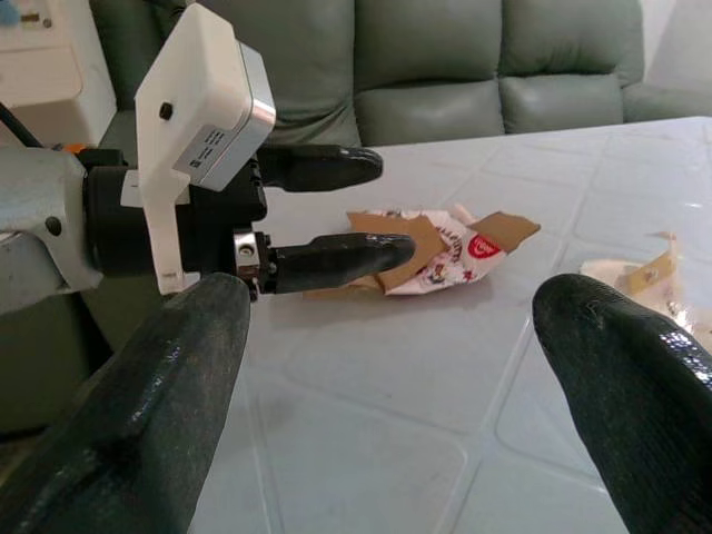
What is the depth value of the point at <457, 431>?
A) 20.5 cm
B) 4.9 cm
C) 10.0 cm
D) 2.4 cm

A)

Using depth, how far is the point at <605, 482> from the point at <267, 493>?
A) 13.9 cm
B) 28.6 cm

A)

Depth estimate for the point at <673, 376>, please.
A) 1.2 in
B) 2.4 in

B)

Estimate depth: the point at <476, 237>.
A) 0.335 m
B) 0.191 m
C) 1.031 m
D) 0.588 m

A)

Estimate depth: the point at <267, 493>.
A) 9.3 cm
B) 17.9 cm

B)

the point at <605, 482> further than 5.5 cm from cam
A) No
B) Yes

B)

